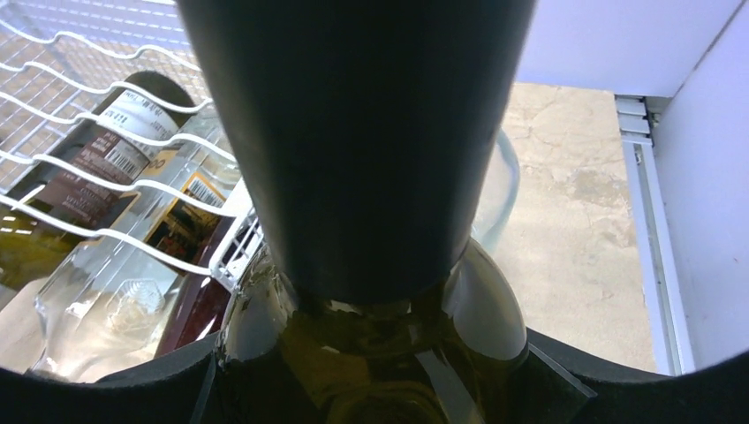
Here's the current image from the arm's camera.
(1) right or left: the wine bottle at [108, 293] position relative to gripper in the photo?
Solution: left
(2) If the gripper picked up the black cap at [359, 86], would it bring it closer to the camera or farther from the camera to place it at the wine bottle at [108, 293]?
Solution: farther
(3) Starting from the wine bottle at [108, 293], which way in the image do you go to reach the black cap at [359, 86]: up or down?
Solution: up
(4) Pretend the robot grabs the wine bottle at [108, 293] and brings it to the black cap at [359, 86]. Does the gripper carry it left or right in the frame?
Solution: right
